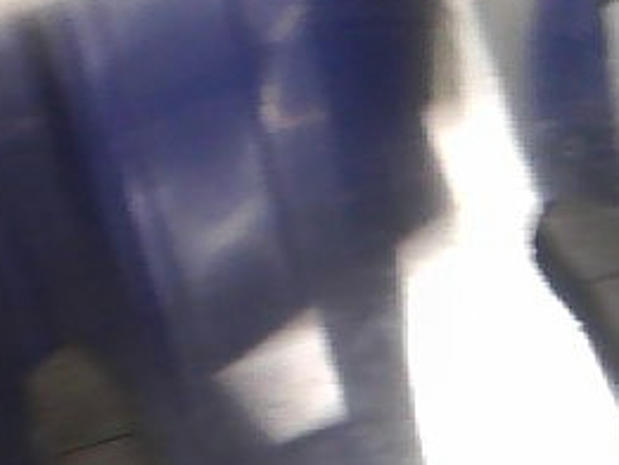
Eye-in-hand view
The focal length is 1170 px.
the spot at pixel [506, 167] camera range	54.3 centimetres
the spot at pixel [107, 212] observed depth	50.5 centimetres
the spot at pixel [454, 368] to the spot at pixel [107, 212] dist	16.5 centimetres
